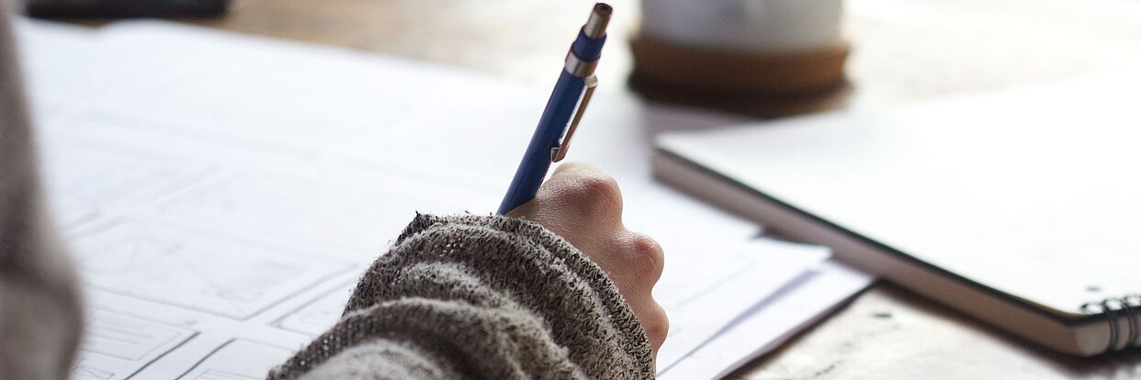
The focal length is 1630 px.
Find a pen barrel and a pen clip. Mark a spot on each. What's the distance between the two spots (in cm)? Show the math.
Pen barrel: pixel (545, 141), depth ≈ 66.0 cm
Pen clip: pixel (574, 121), depth ≈ 66.2 cm
Gap in the image plane ≈ 1.5 cm
Depth gap = 66.2 − 66.0 = 0.2 cm
Straight-line distance = √(gap in the image plane² + depth gap²) = √(1.5² + 0.2²) = 1.5 cm
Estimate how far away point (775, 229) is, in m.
0.85
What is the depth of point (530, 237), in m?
0.61
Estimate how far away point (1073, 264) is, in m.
0.75
